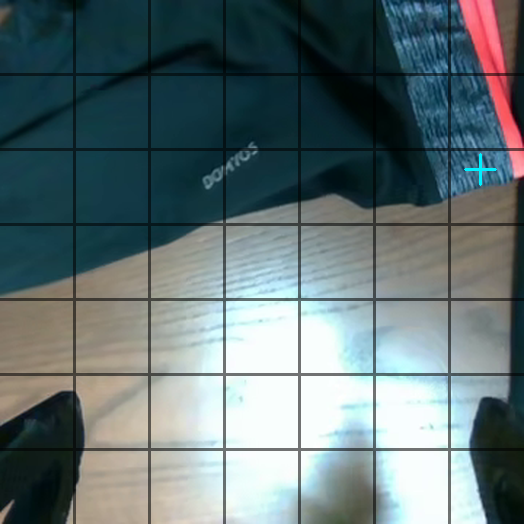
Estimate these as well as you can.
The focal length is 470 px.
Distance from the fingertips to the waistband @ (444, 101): two hundred eighteen millimetres.
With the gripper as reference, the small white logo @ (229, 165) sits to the left.
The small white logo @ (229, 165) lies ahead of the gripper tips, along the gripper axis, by two hundred twelve millimetres.
